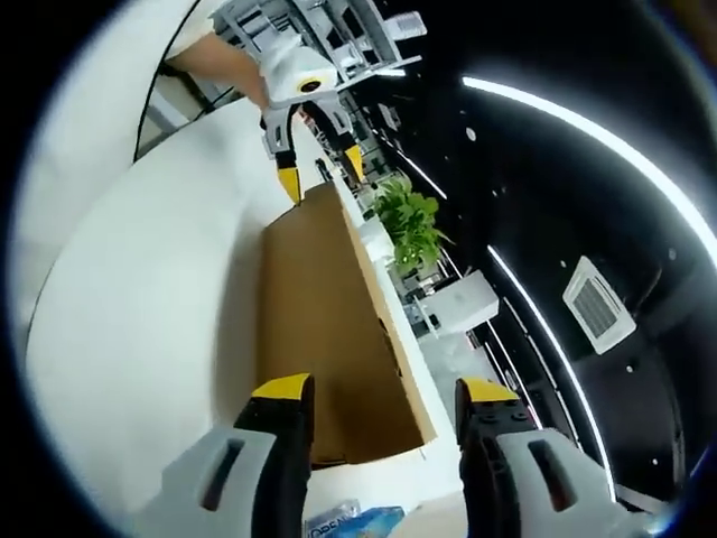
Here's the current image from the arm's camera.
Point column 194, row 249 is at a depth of 154 millimeters.
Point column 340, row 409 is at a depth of 115 millimeters.
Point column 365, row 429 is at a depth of 102 millimeters.
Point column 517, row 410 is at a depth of 67 millimeters.
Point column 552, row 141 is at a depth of 1566 millimeters.
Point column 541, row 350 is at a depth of 3909 millimeters.
